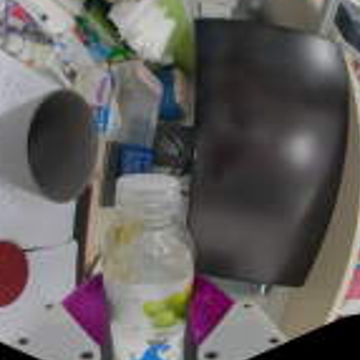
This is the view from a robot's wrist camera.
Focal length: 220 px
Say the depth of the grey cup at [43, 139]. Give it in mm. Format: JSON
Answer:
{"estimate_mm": 187}
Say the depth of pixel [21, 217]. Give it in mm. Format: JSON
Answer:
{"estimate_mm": 204}
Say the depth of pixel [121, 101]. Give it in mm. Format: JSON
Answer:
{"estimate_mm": 351}
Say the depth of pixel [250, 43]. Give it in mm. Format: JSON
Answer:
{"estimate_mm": 344}
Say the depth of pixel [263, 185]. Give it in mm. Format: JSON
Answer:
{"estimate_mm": 407}
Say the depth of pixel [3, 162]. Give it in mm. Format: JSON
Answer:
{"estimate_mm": 116}
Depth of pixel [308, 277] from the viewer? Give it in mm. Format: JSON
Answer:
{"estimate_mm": 423}
